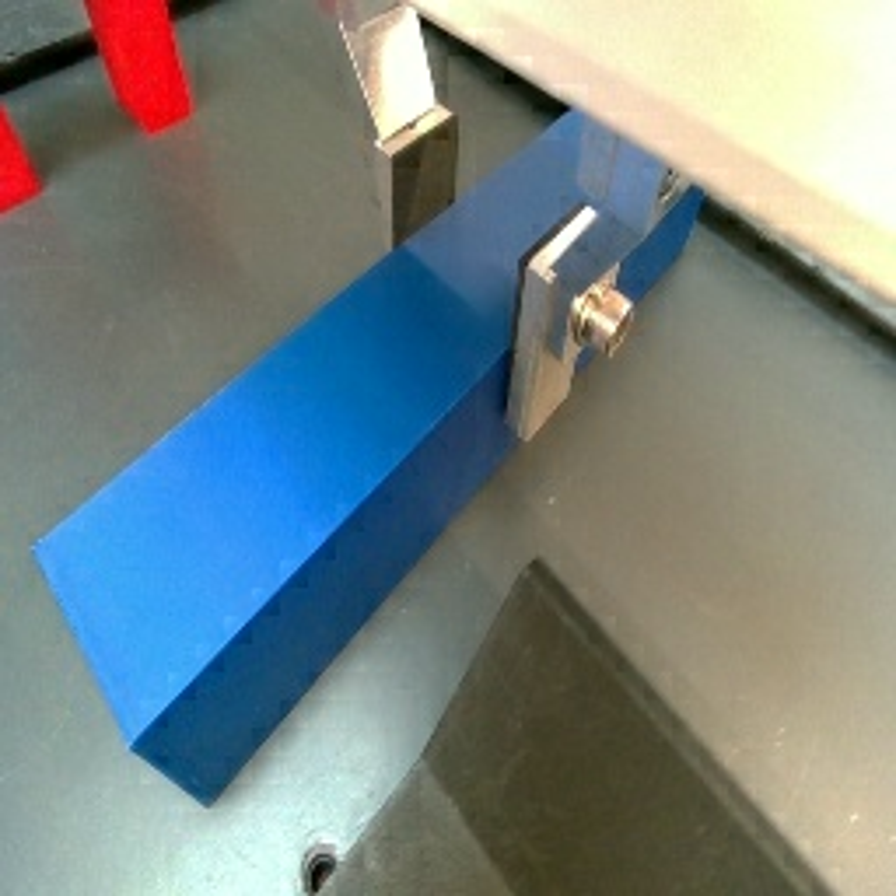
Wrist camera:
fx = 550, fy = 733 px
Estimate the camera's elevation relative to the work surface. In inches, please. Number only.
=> 5
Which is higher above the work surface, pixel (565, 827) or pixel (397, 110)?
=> pixel (397, 110)
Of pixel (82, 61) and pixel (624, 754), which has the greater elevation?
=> pixel (624, 754)
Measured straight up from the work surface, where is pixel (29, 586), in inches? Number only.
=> 0
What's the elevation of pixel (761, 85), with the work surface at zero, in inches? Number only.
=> 4
